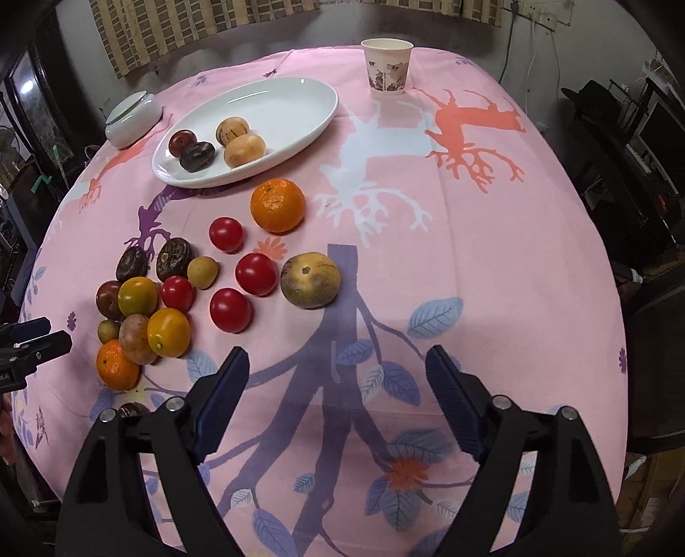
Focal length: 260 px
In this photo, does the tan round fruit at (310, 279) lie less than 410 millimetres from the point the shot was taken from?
yep
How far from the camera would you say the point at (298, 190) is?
207 millimetres
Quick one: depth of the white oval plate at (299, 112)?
305 millimetres
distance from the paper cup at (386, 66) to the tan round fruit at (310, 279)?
313 millimetres
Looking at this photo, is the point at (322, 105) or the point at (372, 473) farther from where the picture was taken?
the point at (322, 105)
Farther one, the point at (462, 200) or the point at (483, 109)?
the point at (483, 109)
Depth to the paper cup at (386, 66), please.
265 millimetres
